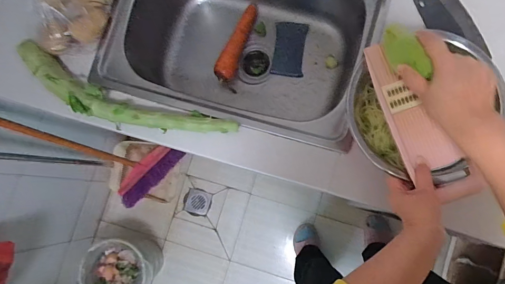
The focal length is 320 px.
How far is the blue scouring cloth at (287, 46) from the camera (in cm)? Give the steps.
Edges: (293, 22), (285, 76)
Real size: about 14.8 cm
Size in the image = sqrt((293 - 285)^2 + (76 - 22)^2) = 55 px
Depth = focal length * real size / size in the image = 320 * 14.8 / 55 = 86.1 cm
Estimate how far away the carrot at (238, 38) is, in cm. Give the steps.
Edges: (251, 3), (223, 80)
Real size: about 21.6 cm
Size in the image = sqrt((251 - 223)^2 + (80 - 3)^2) = 82 px
Depth = focal length * real size / size in the image = 320 * 21.6 / 82 = 84.3 cm
